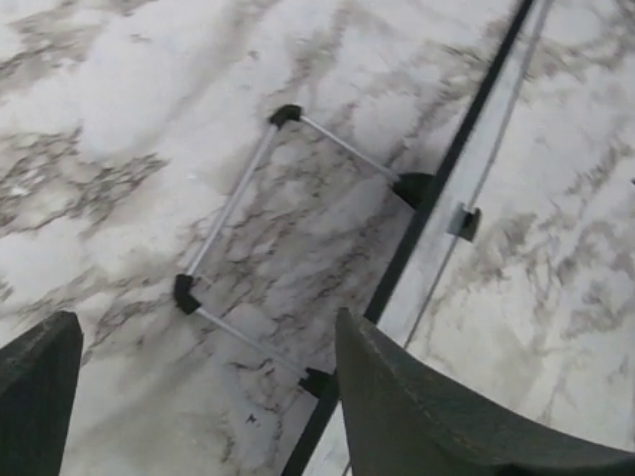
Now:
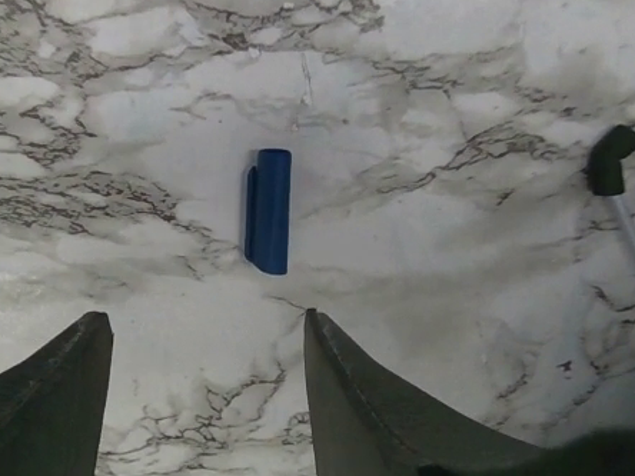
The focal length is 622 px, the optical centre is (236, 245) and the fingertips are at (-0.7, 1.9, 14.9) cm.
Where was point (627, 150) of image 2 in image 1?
[188, 285]
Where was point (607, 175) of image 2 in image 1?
[187, 302]
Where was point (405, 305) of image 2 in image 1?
[120, 434]
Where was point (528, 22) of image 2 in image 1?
[92, 252]
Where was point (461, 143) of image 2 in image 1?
[95, 328]
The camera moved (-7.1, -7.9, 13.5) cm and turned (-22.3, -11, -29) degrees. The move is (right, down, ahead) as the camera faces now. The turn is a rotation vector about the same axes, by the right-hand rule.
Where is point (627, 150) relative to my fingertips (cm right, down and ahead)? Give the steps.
Match in image 1: (188, 285)
Lens distortion: small
With the camera's turn undone = (188, 285) rotated by (22.3, 11, 29) degrees = (354, 46)
Parallax in x = 354 − 627 = -273 px
Pixels from centre = 354 − 236 = 118 px
Depth = (focal length × move right − pixels from centre × move ahead) ÷ parallax = (622 × (-7.1) − 118 × 13.5) ÷ (-273) = (-4416.2 − 1593) ÷ (-273) = -6009.2 ÷ (-273) = 22.0 cm
Right of the camera ≈ 14.0 cm
Down from the camera ≈ -3.4 cm
From the fingertips = (right, down, depth) − fingertips = (14.0, -3.4, 22.0) − (-0.7, 1.9, 14.9) = (14.7, -5.3, 7.1) cm
Between the fingers? no
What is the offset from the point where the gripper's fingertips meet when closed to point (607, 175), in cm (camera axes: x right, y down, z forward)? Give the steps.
Match in image 1: (187, 302)
Lens distortion: small
With the camera's turn undone = (187, 302) rotated by (22.3, 11, 29) degrees = (344, 62)
Parallax in x = 344 − 607 = -263 px
Pixels from centre = 344 − 236 = 108 px
Depth = (focal length × move right − pixels from centre × move ahead) ÷ parallax = (622 × (-7.1) − 108 × 13.5) ÷ (-263) = (-4416.2 − 1458) ÷ (-263) = -5874.2 ÷ (-263) = 22.3 cm
Right of the camera ≈ 13.4 cm
Down from the camera ≈ -2.6 cm
From the fingertips = (right, down, depth) − fingertips = (13.4, -2.6, 22.3) − (-0.7, 1.9, 14.9) = (14.1, -4.5, 7.4) cm
Between the fingers? no
